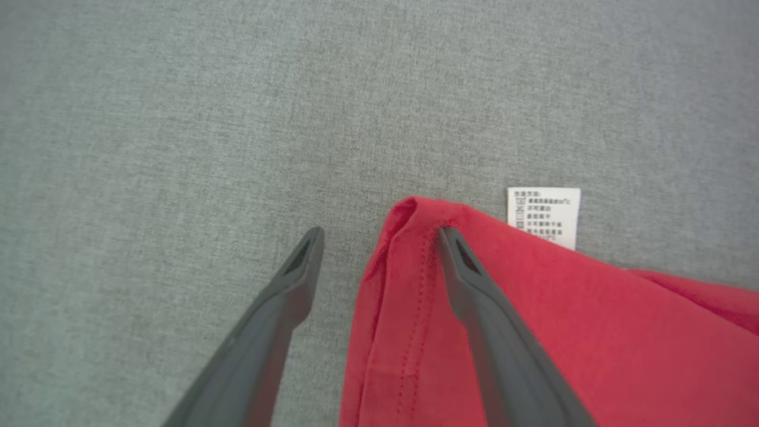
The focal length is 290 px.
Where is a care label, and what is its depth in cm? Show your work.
Location: (543, 216)
Edge pixels: (506, 213), (577, 219)
Size in the image = sqrt((577 - 506)**2 + (219 - 213)**2) = 71 px
Real size ~ 2.6 cm
Distance from the camera = focal length * real size / size in the image = 290 * 2.6 / 71 = 10.6 cm
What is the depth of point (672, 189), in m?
0.104
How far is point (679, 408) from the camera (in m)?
0.093
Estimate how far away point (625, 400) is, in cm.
9.3
